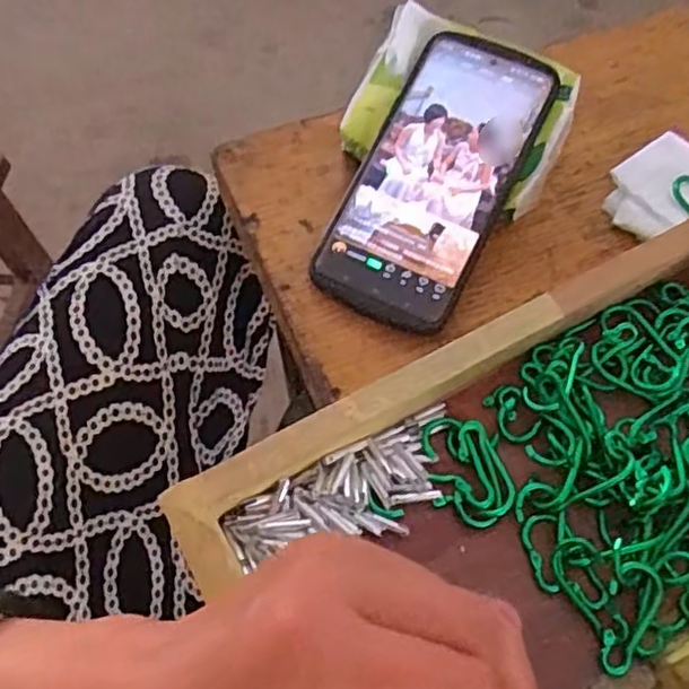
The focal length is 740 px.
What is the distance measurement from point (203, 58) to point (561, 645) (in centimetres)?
107.4

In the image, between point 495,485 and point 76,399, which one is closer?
point 495,485

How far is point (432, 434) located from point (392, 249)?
4.12 inches

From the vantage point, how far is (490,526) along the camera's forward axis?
1.058ft

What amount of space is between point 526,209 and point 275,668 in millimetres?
308

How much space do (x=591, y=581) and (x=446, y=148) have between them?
23.1 cm

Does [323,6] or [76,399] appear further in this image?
[323,6]

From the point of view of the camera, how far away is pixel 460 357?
33.1cm

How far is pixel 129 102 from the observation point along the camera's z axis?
1.21m

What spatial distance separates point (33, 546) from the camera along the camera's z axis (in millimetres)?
395

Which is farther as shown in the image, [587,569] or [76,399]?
[76,399]

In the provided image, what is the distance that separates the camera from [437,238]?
387 mm

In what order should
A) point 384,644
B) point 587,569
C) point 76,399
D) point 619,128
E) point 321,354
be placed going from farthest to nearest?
point 619,128
point 76,399
point 321,354
point 587,569
point 384,644

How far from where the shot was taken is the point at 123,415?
1.393 ft

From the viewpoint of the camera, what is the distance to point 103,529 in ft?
1.36

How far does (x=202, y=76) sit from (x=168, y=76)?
0.176 ft

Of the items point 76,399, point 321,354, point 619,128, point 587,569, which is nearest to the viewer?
point 587,569

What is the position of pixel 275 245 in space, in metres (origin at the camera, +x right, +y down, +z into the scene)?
(-0.038, -0.055, 0.408)

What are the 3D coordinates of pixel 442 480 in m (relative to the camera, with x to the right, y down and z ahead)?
(0.044, 0.061, 0.331)

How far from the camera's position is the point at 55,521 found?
1.316 ft

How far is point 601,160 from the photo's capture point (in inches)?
17.55

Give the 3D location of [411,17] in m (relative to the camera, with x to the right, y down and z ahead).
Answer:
(0.039, -0.188, 0.423)

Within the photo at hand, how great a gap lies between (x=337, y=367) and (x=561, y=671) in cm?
16.9
